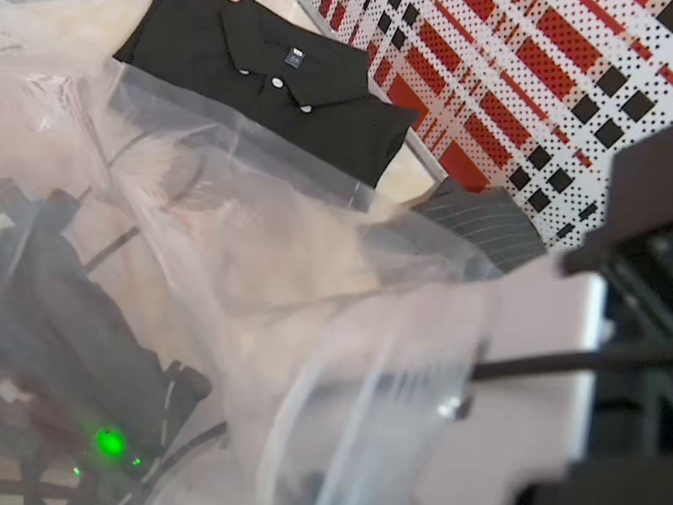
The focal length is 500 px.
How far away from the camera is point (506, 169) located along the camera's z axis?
1.930 ft

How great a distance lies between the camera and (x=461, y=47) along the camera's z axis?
22.65 inches

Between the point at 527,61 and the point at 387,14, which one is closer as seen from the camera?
the point at 527,61

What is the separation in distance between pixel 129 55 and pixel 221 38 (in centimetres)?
10.1

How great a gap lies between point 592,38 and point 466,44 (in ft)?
0.440

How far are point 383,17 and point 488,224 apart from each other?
0.974 feet

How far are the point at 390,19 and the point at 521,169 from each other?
0.792 feet

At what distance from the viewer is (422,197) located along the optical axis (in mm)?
544

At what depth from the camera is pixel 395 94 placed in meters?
0.670

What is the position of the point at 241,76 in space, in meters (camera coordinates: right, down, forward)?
(-0.099, -0.171, 0.505)

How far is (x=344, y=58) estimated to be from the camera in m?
0.584

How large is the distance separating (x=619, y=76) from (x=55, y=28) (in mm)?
538

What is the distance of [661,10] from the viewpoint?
42.9cm

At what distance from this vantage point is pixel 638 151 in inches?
3.45

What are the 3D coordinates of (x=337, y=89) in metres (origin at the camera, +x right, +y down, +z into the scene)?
(-0.001, -0.169, 0.550)

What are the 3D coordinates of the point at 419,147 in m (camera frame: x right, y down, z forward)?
(0.097, -0.120, 0.612)

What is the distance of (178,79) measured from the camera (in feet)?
1.534

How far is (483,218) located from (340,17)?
0.356 meters

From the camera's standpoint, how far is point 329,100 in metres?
0.535
